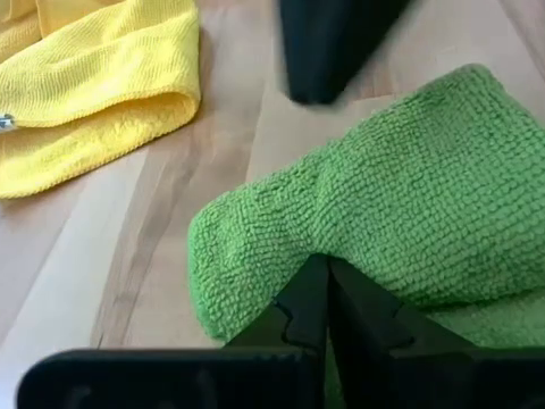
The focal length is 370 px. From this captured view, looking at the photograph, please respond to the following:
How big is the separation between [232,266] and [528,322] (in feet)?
0.258

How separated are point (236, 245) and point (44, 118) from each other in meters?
0.168

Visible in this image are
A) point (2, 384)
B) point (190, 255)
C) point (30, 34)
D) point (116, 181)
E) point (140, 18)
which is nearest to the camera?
point (190, 255)

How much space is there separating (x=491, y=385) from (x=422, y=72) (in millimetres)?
155

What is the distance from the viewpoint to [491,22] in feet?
0.546

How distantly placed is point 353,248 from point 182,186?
0.094 meters

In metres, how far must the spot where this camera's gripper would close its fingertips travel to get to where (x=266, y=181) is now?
0.034

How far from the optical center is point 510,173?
0.084 meters

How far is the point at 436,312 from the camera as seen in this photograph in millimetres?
94

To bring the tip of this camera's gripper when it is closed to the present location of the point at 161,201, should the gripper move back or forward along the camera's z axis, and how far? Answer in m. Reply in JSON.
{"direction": "forward", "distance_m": 0.055}

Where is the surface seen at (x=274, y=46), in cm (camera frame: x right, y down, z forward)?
(0.1, -9.1, 21.1)

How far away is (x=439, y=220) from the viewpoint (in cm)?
8.8

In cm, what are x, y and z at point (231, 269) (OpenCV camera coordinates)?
(-1.2, 1.8, 10.5)

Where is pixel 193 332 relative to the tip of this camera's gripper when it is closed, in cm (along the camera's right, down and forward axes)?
(-4.2, 2.2, 1.3)

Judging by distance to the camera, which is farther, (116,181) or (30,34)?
(30,34)

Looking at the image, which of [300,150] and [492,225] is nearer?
[492,225]

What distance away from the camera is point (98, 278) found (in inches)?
5.86

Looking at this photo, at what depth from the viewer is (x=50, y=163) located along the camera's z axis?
202mm

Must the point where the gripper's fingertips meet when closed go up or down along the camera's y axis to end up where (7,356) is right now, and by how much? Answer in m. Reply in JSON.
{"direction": "down", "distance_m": 0.036}

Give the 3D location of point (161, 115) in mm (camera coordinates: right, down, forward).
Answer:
(-57, -46, 193)

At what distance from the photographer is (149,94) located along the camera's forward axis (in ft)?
0.612

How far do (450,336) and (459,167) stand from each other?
0.159 feet

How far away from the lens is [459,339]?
0.059 meters

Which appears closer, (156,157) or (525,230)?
(525,230)

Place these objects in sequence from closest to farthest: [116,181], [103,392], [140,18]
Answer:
[103,392] → [116,181] → [140,18]

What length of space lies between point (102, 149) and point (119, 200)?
0.040 meters

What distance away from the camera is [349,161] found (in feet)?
0.339
